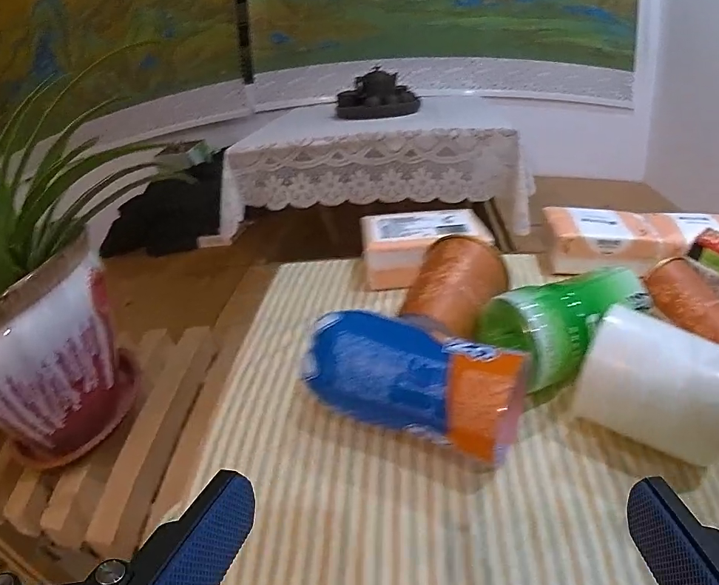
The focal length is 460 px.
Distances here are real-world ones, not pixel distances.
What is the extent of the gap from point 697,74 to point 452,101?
2.832 feet

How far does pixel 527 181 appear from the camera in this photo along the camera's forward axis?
101.5 cm

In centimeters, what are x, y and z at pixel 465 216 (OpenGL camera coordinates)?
(10.3, 7.6, -43.9)

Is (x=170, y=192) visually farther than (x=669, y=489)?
Yes

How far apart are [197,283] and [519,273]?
0.976 metres

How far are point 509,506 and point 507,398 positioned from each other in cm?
6.5

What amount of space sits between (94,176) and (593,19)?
216.8 centimetres

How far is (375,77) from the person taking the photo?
3.933ft

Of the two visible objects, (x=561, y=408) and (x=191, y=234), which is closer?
(x=561, y=408)

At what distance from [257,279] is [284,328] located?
2.602ft

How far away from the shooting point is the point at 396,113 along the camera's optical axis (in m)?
1.176

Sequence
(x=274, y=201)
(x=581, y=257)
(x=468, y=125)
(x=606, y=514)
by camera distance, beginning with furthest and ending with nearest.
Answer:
(x=274, y=201) > (x=468, y=125) > (x=581, y=257) > (x=606, y=514)

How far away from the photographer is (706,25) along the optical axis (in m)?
0.968

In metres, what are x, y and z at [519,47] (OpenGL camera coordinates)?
(0.544, 0.927, -1.438)

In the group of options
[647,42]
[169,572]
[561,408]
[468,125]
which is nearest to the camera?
[169,572]

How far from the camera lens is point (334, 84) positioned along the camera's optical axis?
1.589 m

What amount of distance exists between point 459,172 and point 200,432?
886 millimetres

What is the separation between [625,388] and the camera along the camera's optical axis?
20.8 cm

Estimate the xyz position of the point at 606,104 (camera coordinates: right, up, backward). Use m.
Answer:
(0.926, 0.774, -1.493)

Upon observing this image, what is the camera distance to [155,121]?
1.674m

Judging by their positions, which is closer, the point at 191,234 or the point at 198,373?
the point at 198,373

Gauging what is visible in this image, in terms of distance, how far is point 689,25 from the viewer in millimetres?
1064

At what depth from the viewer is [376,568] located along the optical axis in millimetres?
193
